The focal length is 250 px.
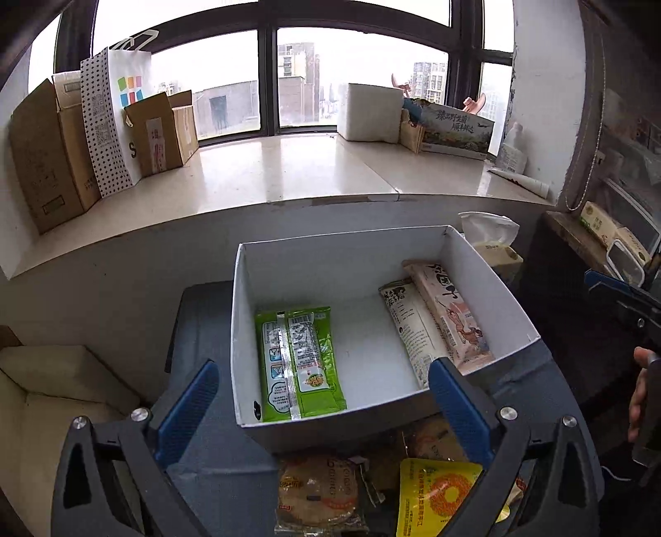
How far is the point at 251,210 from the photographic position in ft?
1.12

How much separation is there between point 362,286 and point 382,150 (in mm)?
435

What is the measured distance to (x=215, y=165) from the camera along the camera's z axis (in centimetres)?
49.2

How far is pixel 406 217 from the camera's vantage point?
0.41 metres

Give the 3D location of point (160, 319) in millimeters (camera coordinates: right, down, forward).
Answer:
(-334, 66, 429)

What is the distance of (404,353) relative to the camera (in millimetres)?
313

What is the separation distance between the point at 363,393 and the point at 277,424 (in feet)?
0.51

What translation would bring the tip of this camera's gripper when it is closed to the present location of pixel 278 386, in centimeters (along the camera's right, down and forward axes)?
(-5.0, 7.0, 11.8)

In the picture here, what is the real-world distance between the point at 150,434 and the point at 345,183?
1.362 feet

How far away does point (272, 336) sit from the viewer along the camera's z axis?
0.30 meters

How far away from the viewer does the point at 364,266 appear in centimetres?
34.2

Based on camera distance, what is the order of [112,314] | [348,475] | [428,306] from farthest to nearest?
[112,314], [428,306], [348,475]

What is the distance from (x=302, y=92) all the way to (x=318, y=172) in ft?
1.66

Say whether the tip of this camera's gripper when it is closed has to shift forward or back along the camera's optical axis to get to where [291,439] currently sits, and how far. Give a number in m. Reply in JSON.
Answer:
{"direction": "forward", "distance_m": 0.053}

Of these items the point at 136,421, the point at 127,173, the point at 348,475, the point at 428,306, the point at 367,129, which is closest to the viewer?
the point at 136,421

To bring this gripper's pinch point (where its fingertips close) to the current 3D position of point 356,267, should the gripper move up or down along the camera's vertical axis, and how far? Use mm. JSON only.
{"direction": "up", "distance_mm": 60}

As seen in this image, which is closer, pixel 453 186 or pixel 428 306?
pixel 428 306

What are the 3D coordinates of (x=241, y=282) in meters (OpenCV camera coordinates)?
(-0.091, -0.004, 0.261)

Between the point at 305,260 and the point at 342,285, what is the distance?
2.76 inches

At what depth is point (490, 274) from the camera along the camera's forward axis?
26.0 cm

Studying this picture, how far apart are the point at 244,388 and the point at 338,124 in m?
0.78

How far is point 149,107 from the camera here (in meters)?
0.38

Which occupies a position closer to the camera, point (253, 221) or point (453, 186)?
point (253, 221)

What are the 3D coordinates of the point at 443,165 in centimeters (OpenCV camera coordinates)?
(29.4, -30.4, 53.7)

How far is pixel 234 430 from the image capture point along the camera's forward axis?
9.39 inches

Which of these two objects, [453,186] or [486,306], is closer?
[486,306]

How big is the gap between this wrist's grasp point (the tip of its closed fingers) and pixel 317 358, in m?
0.15
